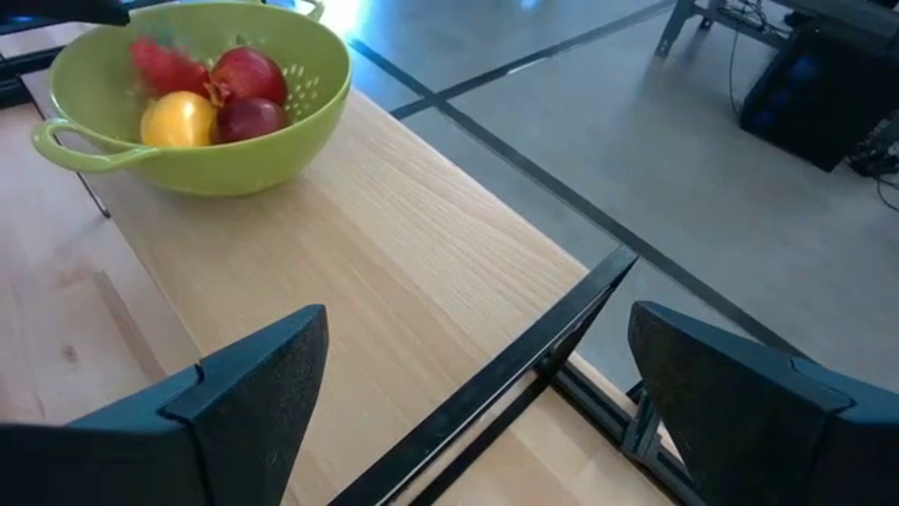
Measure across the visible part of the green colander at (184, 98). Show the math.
Physical size ≈ 13.8 cm
Opposite edges: (52, 100), (345, 97)
Apparent size = √((345 − 52)² + (100 − 97)²) = 293 px
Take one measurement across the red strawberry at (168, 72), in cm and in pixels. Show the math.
Physical size ≈ 3.0 cm
Opposite edges: (158, 94), (179, 52)
Apparent size = √((179 − 158)² + (94 − 52)²) = 47 px
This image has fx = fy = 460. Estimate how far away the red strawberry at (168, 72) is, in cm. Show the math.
Depth = focal length × physical size / apparent size = 460 × 3.0 / 47 = 29.4 cm
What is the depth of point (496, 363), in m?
0.20
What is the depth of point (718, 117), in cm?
230.4
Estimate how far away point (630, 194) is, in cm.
187.6
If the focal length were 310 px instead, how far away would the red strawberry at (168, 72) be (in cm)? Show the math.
Depth = focal length × physical size / apparent size = 310 × 3.0 / 47 = 19.8 cm
